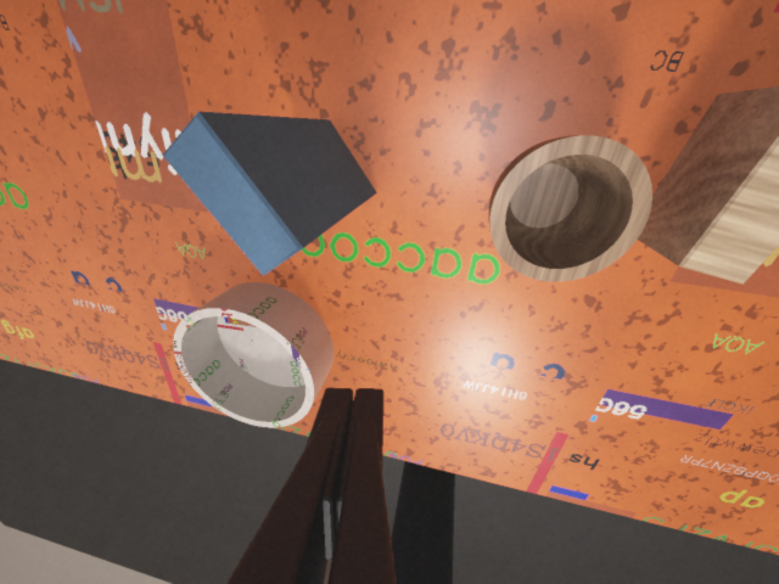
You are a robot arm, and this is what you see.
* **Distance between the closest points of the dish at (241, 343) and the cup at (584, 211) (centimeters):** 10.8 cm
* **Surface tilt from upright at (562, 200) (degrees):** 90 deg
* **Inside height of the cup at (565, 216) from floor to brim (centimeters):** 3.2 cm
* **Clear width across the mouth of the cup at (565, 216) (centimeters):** 3.7 cm
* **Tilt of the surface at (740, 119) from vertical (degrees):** 0 deg
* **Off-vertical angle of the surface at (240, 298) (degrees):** 1 deg
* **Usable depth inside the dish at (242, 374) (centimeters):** 2.9 cm
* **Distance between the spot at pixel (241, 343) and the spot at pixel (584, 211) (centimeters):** 20.6 cm
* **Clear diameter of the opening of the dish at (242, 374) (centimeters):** 7.6 cm
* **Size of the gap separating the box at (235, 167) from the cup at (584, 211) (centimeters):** 4.8 cm
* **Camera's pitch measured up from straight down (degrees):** 30 deg
